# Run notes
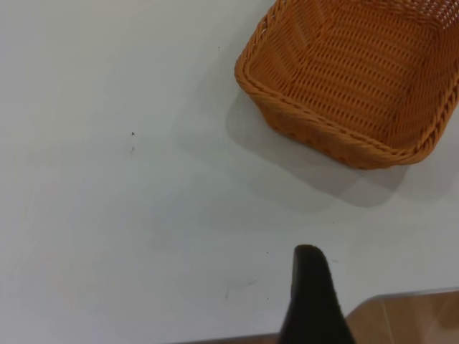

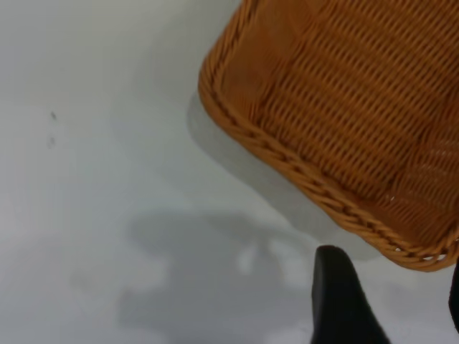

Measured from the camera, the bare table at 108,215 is 348 mm away.
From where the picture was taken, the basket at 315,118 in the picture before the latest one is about 392 mm away.
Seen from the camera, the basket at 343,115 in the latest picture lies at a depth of 361 mm.
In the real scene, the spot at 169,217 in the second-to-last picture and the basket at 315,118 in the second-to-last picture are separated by 179 mm, point to point.
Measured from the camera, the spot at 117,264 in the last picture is 342 mm away.
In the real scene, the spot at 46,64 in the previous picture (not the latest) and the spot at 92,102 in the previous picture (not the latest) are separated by 87 mm, point to point.
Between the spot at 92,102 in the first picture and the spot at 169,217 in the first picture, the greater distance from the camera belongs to the spot at 92,102 in the first picture.
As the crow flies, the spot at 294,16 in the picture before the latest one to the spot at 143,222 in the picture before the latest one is 282 mm.
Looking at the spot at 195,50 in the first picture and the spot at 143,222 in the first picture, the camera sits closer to the spot at 143,222 in the first picture.
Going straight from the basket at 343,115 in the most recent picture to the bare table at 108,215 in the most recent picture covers 207 mm.
